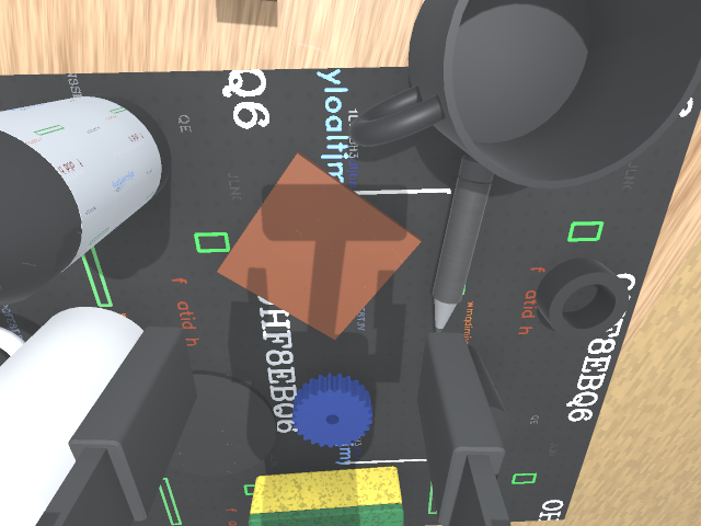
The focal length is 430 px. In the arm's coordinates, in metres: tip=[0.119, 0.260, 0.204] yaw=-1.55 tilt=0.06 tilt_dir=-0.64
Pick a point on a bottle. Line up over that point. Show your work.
Bottle: at (71, 182)
Going straight down, the gripper lands at: (321, 197)
Gap right in the picture ≈ -0.082 m
Gap up in the picture ≈ 0.032 m
Picture right, in the arm's axes = (cos(yaw), sin(yaw)) = (cos(-1.55), sin(-1.55)) = (0.021, -1.000)
Picture up, in the arm's axes = (-sin(yaw), cos(yaw)) = (1.000, 0.021)
Move = gap right × picture right + gap up × picture up = -0.082 × (0.021, -1.000) + 0.032 × (1.000, 0.021) = (0.030, 0.083) m
New position = tip + move = (0.119, 0.260) + (0.030, 0.083) = (0.149, 0.343) m
Distance to move = √(0.030² + 0.083²) = 0.088 m
Lined up before the move (within 0.02 m)? 0.088 ≥ 0.02, so no
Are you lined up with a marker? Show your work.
Marker: at (460, 237)
Going straight down, the gripper lands at: (321, 197)
Gap right in the picture ≈ 0.078 m
Gap up in the picture ≈ -0.019 m
Picture right, in the arm's axes = (cos(yaw), sin(yaw)) = (cos(-1.55), sin(-1.55)) = (0.021, -1.000)
Picture up, in the arm's axes = (-sin(yaw), cos(yaw)) = (1.000, 0.021)
Move = gap right × picture right + gap up × picture up = 0.078 × (0.021, -1.000) + (-0.019) × (1.000, 0.021) = (-0.017, -0.078) m
New position = tip + move = (0.119, 0.260) + (-0.017, -0.078) = (0.102, 0.182) m
Distance to move = √((-0.017)² + (-0.078)²) = 0.080 m
Lined up (within 0.02 m)? 0.080 ≥ 0.02, so no
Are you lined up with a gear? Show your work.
Gear: at (332, 410)
Going straight down, the gripper lands at: (321, 197)
Gap right in the picture ≈ 0.006 m
Gap up in the picture ≈ -0.150 m
Picture right, in the arm's axes = (cos(yaw), sin(yaw)) = (cos(-1.55), sin(-1.55)) = (0.021, -1.000)
Picture up, in the arm's axes = (-sin(yaw), cos(yaw)) = (1.000, 0.021)
Move = gap right × picture right + gap up × picture up = 0.006 × (0.021, -1.000) + (-0.150) × (1.000, 0.021) = (-0.150, -0.009) m
New position = tip + move = (0.119, 0.260) + (-0.150, -0.009) = (-0.031, 0.251) m
Distance to move = √((-0.150)² + (-0.009)²) = 0.150 m
Lined up (within 0.02 m)? 0.150 ≥ 0.02, so no
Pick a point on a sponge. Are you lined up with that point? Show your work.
Sponge: at (329, 499)
Going straight down, the gripper lands at: (321, 197)
Gap right in the picture ≈ 0.004 m
Gap up in the picture ≈ -0.230 m
Picture right, in the arm's axes = (cos(yaw), sin(yaw)) = (cos(-1.55), sin(-1.55)) = (0.021, -1.000)
Picture up, in the arm's axes = (-sin(yaw), cos(yaw)) = (1.000, 0.021)
Move = gap right × picture right + gap up × picture up = 0.004 × (0.021, -1.000) + (-0.230) × (1.000, 0.021) = (-0.230, -0.009) m
New position = tip + move = (0.119, 0.260) + (-0.230, -0.009) = (-0.111, 0.251) m
Distance to move = √((-0.230)² + (-0.009)²) = 0.230 m
Lined up (within 0.02 m)? 0.230 ≥ 0.02, so no
